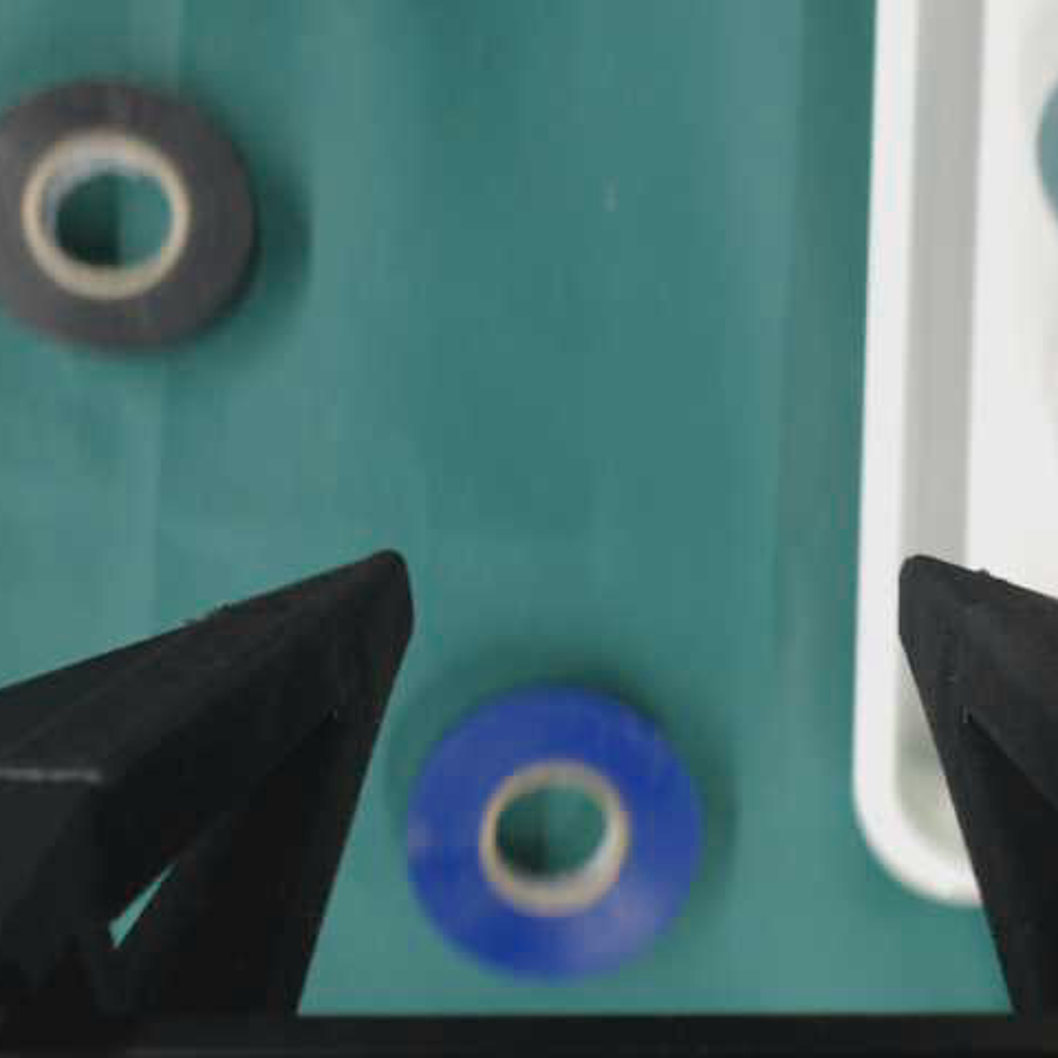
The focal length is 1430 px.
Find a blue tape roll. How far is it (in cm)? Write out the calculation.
Pixel: (565, 931)
Edge pixels: (429, 758), (677, 907)
Size in the image = sqrt((677 - 429)^2 + (907 - 758)^2) = 289 px
Actual size ≈ 7.4 cm
Depth = focal length * actual size / size in the image = 1430 * 7.4 / 289 = 36.6 cm
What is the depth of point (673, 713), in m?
0.38
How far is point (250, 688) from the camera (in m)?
0.11
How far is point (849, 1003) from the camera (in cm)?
38.9
